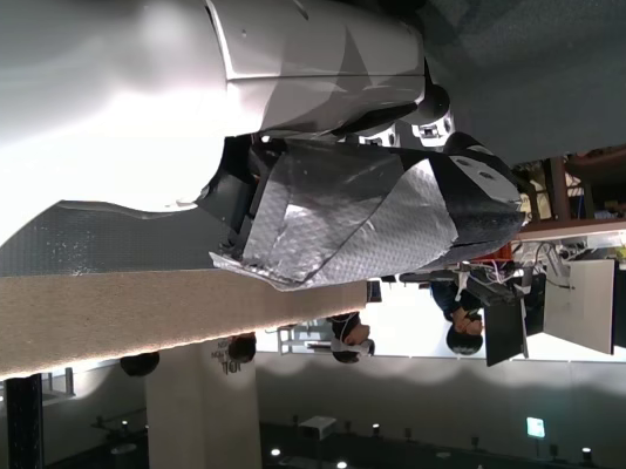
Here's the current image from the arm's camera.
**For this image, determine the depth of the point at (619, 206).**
About 2.2 m.

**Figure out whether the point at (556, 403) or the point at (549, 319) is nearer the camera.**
The point at (549, 319).

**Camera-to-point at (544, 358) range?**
About 3.0 m.

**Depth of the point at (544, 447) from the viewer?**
About 2.9 m.

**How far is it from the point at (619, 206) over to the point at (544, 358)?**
About 1.2 m.

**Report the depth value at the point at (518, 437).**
About 3.0 m.

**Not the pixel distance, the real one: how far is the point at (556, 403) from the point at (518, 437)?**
About 0.3 m.

